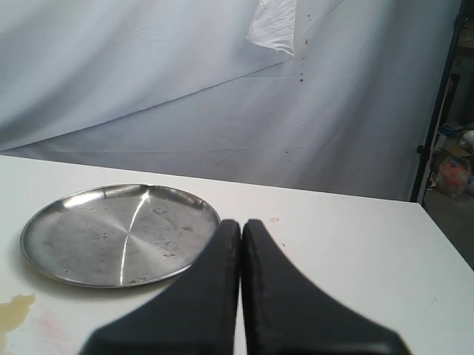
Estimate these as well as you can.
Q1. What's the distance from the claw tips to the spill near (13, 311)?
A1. 367 mm

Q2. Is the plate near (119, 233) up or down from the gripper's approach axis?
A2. down

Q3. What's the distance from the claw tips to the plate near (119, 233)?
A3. 442 mm

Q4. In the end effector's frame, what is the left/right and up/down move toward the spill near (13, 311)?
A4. left 228 mm and down 202 mm

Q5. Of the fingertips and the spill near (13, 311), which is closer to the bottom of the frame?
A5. the spill near (13, 311)

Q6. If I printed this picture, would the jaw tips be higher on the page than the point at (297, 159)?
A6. no

